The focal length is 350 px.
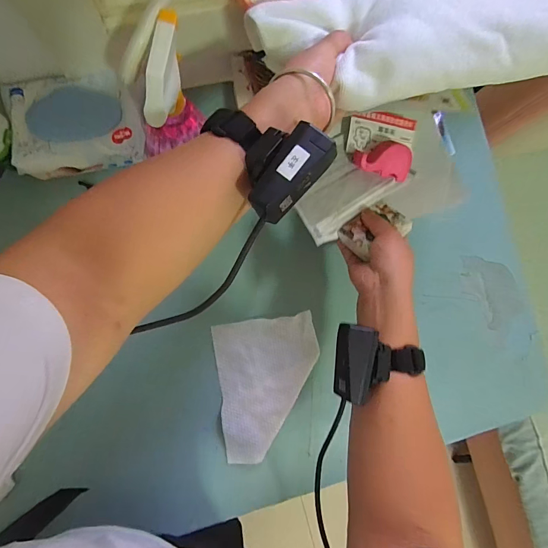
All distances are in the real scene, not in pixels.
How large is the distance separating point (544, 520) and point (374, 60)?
118.6 cm

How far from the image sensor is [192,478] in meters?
0.457

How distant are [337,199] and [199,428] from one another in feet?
1.144

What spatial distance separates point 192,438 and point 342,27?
0.506 m

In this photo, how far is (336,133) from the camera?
16.85 inches

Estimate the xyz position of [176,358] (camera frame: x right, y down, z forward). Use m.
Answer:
(-0.132, 0.113, 0.466)

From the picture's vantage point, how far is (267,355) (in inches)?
18.54

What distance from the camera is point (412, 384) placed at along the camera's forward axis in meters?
0.321

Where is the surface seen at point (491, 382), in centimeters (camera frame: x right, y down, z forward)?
(31.9, 15.9, 50.8)

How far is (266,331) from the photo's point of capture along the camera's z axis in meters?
0.474

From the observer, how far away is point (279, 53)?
33.2 centimetres

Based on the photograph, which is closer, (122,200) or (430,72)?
(122,200)

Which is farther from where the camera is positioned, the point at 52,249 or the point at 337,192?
the point at 337,192

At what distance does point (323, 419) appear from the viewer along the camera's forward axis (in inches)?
18.72

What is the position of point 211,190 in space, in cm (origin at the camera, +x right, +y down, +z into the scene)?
(-4.2, -5.7, 23.5)

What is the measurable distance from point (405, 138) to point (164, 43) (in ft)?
0.958

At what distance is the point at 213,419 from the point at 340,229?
0.986ft

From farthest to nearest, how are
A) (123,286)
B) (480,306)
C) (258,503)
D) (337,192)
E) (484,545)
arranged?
1. (484,545)
2. (480,306)
3. (258,503)
4. (337,192)
5. (123,286)

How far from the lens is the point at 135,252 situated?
0.207m

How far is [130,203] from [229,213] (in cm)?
7.0

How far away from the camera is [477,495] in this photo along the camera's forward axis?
3.904 ft

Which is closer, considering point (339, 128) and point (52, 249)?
point (52, 249)

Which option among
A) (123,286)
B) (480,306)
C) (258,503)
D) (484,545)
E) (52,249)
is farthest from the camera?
(484,545)
